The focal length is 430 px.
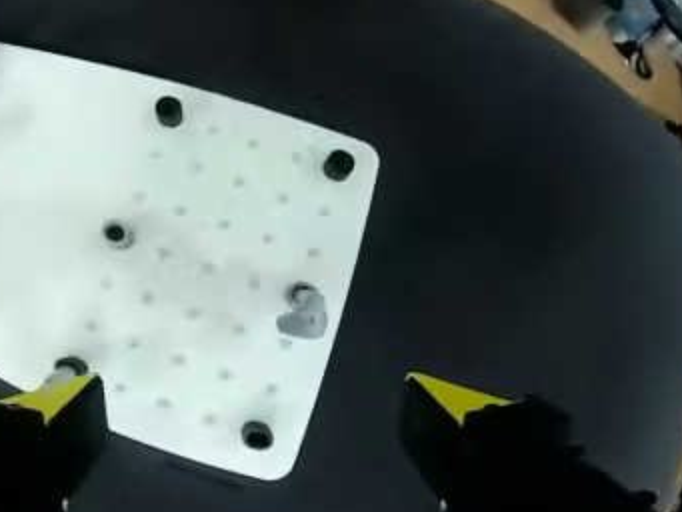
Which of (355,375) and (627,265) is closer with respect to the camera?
(355,375)

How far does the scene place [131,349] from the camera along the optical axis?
15.6 centimetres

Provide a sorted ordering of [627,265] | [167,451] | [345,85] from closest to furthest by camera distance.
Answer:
[167,451] < [345,85] < [627,265]

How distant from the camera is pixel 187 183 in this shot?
174 mm

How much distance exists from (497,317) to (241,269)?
0.134 meters

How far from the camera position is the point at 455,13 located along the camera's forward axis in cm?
25.0

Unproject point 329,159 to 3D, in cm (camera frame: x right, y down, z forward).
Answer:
(-0.5, -4.3, 18.3)

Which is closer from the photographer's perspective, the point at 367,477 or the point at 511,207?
the point at 367,477

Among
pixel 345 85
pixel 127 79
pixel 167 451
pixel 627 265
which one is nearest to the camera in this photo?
pixel 167 451

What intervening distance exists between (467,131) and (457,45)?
65mm

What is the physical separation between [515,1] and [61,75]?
1.761 metres

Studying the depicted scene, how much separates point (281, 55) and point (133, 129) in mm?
88

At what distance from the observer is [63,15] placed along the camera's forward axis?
0.175m

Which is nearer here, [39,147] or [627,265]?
[39,147]

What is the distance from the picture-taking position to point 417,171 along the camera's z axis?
21.4 cm

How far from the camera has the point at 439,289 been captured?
0.206 m

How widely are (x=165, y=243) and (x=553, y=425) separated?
15.5cm

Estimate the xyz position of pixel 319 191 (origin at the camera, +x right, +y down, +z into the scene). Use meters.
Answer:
(-0.010, -0.029, 0.190)

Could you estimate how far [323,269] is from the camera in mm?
185

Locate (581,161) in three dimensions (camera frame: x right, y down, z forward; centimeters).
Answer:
(17.0, -6.2, 25.6)

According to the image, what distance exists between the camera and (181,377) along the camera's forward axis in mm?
160

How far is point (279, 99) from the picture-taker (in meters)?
0.201

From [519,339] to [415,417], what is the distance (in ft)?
0.457
